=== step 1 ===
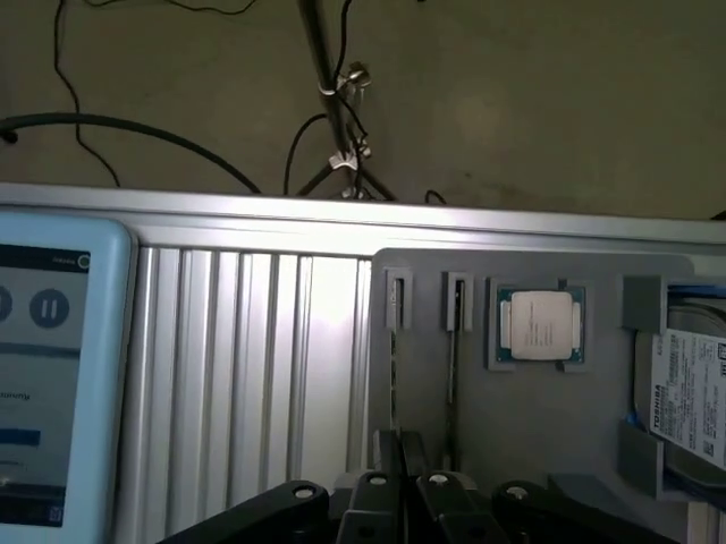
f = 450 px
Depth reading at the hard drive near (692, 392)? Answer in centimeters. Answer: 22.9
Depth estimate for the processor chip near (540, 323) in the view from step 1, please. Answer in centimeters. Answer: 27.4
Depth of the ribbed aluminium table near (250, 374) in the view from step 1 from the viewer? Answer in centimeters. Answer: 29.6
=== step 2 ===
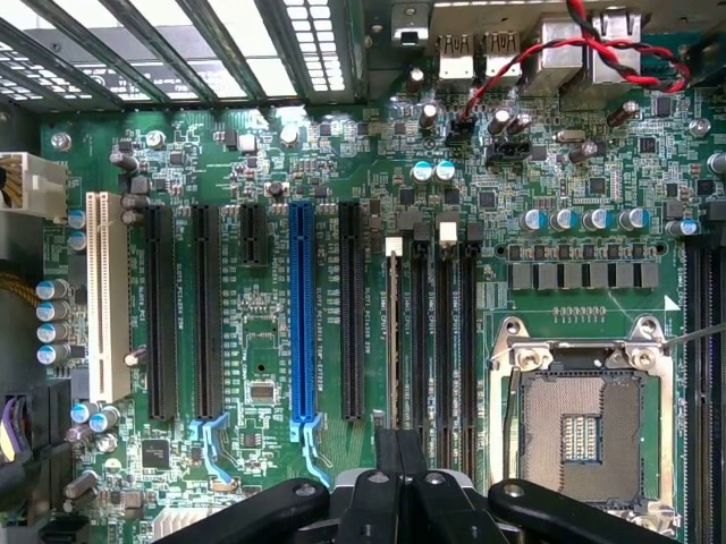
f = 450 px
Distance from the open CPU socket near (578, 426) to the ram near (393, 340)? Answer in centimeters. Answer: 8.6
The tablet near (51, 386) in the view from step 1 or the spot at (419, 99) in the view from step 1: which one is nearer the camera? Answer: tablet near (51, 386) in the view from step 1
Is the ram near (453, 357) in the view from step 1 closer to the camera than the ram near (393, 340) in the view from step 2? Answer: No
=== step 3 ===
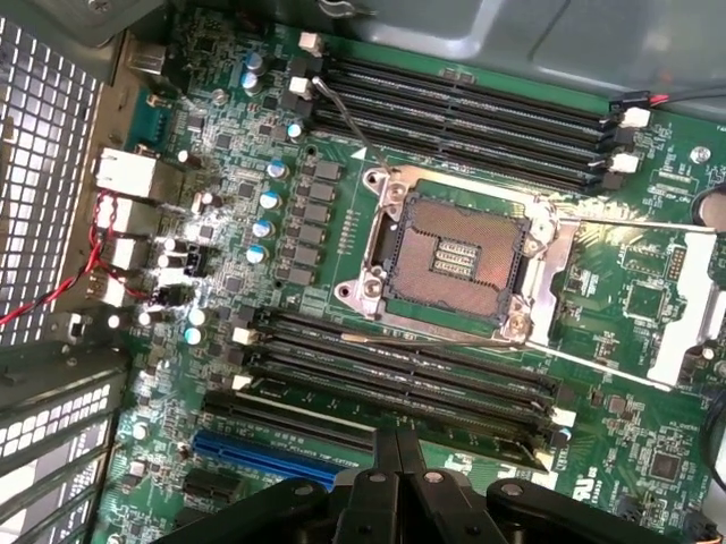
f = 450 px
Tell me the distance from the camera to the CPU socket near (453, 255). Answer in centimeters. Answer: 21.3
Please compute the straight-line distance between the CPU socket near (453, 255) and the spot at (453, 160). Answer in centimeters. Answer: 4.5
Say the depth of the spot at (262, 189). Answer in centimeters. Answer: 21.8
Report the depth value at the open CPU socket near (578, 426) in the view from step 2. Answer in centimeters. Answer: 18.6
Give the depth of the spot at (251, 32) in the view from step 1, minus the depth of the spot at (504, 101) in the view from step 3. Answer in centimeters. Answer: 93.9
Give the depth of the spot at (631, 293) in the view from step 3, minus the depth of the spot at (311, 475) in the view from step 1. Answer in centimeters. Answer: -8.5
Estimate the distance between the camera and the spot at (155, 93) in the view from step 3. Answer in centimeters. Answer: 21.5
